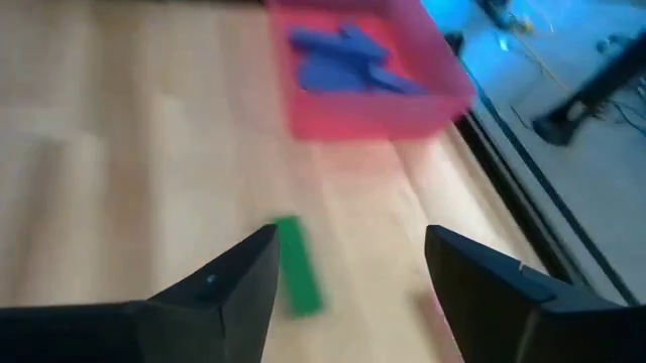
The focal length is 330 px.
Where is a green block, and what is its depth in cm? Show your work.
Pixel: (299, 276)
Edge pixels: (283, 218), (310, 315)
Apparent size = √((310 - 283)² + (315 - 218)²) = 101 px
True size ≈ 7.4 cm
Depth = focal length · true size / apparent size = 330 · 7.4 / 101 = 24.2 cm
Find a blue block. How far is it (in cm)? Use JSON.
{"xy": [326, 76], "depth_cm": 36.5}
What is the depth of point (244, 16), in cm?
42.3
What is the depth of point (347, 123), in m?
0.311
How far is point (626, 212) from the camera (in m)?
1.733
